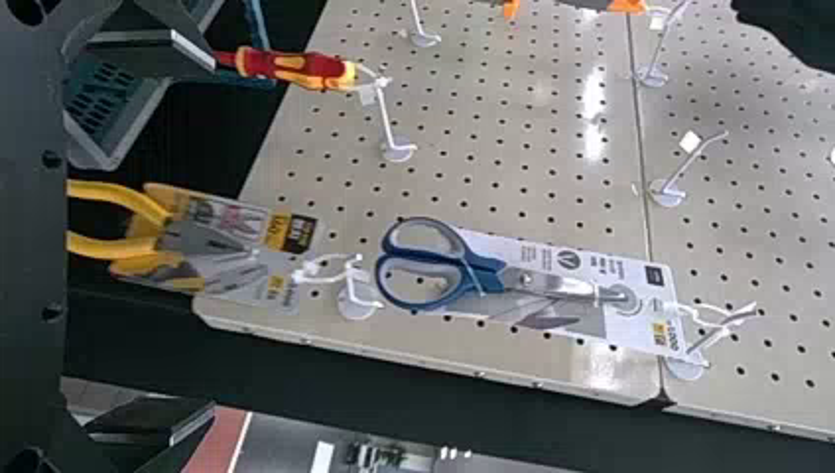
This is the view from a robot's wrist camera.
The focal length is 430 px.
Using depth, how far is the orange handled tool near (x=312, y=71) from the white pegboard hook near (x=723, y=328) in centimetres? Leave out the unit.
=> 37.4
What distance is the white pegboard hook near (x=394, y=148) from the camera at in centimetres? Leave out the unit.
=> 43.9
